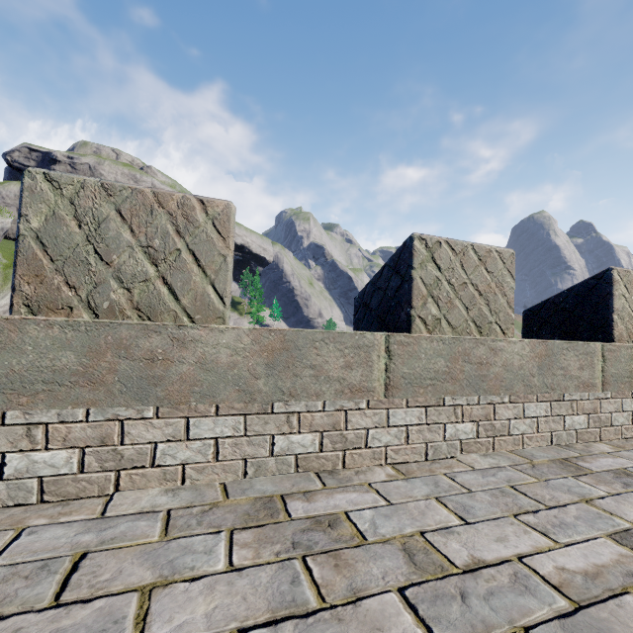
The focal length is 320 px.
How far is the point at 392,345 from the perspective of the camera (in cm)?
259

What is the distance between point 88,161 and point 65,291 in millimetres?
78044

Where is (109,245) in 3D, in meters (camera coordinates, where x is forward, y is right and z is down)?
(2.19, -1.44, -0.49)

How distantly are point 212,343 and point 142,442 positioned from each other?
734 millimetres

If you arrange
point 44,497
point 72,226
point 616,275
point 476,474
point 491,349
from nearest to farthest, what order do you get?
point 44,497, point 72,226, point 476,474, point 491,349, point 616,275

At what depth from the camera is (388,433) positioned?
8.38 ft

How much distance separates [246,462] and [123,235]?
1801 mm

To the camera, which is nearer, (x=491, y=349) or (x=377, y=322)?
(x=491, y=349)

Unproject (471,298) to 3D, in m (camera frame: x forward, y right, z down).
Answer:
(3.23, 1.58, -0.19)

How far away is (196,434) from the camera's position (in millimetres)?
2086

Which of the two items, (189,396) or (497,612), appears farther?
(189,396)

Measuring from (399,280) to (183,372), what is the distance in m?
2.16

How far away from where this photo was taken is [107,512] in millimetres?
1742

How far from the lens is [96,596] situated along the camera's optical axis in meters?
1.20

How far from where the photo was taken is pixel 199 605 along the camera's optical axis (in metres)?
1.18

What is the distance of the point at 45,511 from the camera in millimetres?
1730

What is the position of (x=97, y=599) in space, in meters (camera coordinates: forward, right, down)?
(1.18, -0.82, 1.06)

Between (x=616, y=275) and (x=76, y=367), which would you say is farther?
(x=616, y=275)

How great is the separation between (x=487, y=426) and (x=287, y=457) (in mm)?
1874

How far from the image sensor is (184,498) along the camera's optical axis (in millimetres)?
1889

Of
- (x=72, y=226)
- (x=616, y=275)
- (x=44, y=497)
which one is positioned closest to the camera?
(x=44, y=497)

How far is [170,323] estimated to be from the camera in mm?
2059

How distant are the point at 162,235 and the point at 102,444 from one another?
4.68 feet
